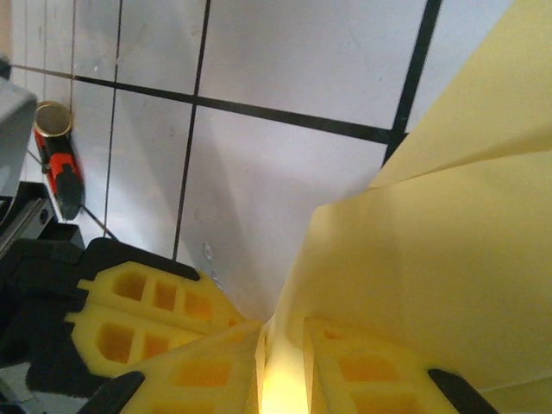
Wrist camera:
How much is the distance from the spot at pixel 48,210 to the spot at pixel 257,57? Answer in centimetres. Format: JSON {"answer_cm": 10.2}
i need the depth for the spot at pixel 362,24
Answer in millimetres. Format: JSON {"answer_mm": 94}
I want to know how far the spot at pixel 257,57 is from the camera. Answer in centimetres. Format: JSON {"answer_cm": 12.4}
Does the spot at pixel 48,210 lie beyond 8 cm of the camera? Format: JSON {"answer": true}
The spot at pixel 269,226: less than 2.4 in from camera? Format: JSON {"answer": false}
